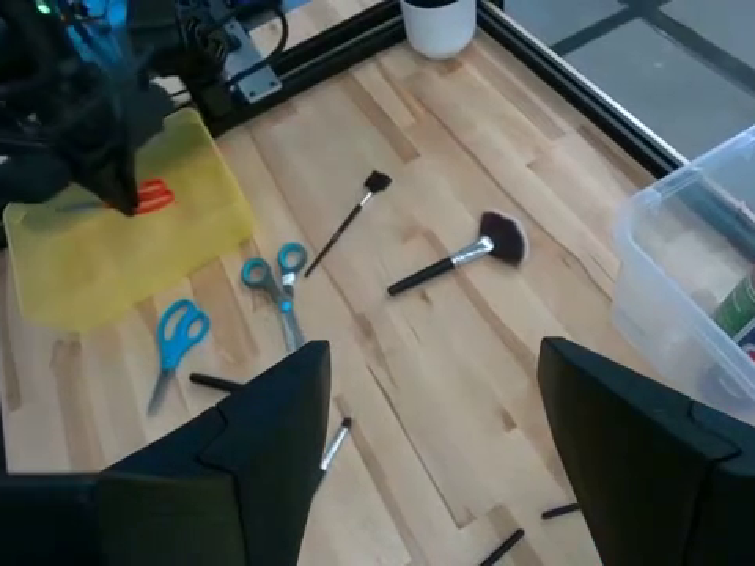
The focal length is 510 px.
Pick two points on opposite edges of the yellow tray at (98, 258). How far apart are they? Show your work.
True size ≈ 26.0 cm
Edge pixels: (16, 286), (227, 170)
Apparent size = sqrt((227 - 16)^2 + (286 - 170)^2) = 241 px
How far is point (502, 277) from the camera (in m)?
0.514
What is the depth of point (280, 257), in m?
0.569
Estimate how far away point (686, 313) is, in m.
0.319
